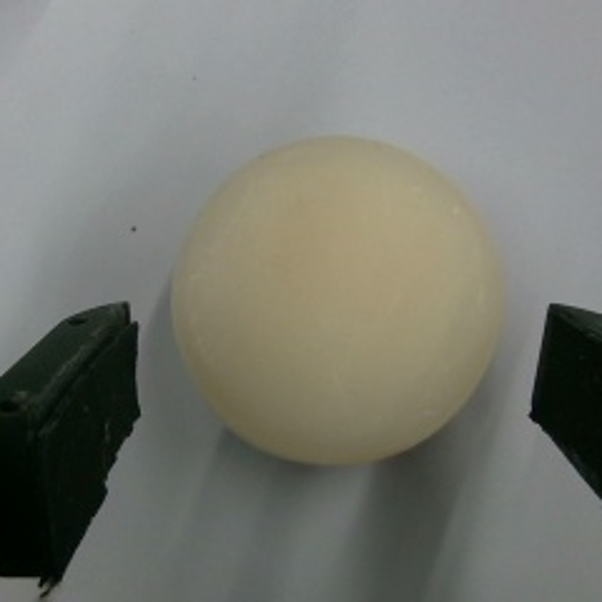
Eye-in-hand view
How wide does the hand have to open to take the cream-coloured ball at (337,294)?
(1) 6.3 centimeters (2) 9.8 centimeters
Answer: 1
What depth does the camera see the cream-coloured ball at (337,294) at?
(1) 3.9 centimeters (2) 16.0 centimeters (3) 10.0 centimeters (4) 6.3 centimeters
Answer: 3
